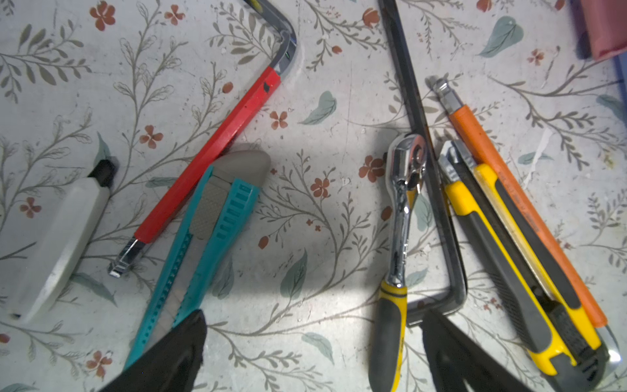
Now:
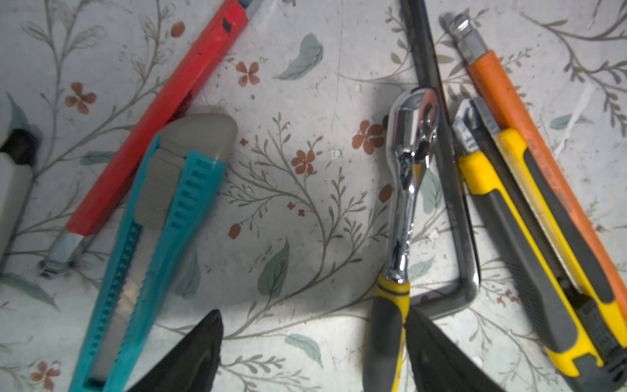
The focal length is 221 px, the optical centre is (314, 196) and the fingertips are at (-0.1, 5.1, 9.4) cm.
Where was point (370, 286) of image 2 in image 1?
[374, 291]
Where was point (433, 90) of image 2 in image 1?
[420, 135]
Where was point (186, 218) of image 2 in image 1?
[229, 230]
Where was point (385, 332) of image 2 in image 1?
[387, 332]
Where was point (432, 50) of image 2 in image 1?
[420, 103]
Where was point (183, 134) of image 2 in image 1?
[230, 165]
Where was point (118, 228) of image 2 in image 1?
[175, 237]
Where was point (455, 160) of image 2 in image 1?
[441, 188]
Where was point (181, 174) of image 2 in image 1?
[227, 195]
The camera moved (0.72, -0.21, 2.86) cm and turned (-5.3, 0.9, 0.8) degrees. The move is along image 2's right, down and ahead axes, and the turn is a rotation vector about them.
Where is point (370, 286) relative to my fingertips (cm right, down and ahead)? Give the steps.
In image 1: (374, 291)
Lens distortion: small
Without the rotation = (374, 291) rotated by (5.3, -0.9, -0.8) degrees = (369, 267)
Parallax in y = 267 - 286 = -19 px
Pixels from centre = 267 - 196 = 71 px
Depth = (focal length * move down - pixels from centre * move ahead) / parallax = (221 * (-0.21) - 71 * 2.86) / (-19) = (-46.41 - 203.06) / (-19) = -249.47 / (-19) = 13.1 cm
Right of the camera ≈ 3.4 cm
Down from the camera ≈ 5.0 cm
Offset = (right, down, depth) - fingertips = (3.4, 5.0, 13.1) - (-0.1, 5.1, 9.4) = (3.5, -0.1, 3.7) cm
Between the fingers? no
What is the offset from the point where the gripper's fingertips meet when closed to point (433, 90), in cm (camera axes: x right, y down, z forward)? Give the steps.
In image 1: (420, 135)
Lens distortion: small
Without the rotation = (420, 135) rotated by (5.3, -0.9, -0.8) degrees = (418, 111)
Parallax in y = 111 - 90 = 21 px
Pixels from centre = 111 - 196 = -85 px
Depth = (focal length * move down - pixels from centre * move ahead) / parallax = (221 * (-0.21) - (-85) * 2.86) / 21 = (-46.41 - (-243.1)) / 21 = 196.69 / 21 = 9.4 cm
Right of the camera ≈ 5.1 cm
Down from the camera ≈ -4.2 cm
Offset = (right, down, depth) - fingertips = (5.1, -4.2, 9.4) - (-0.1, 5.1, 9.4) = (5.2, -9.3, 0.0) cm
Between the fingers? no
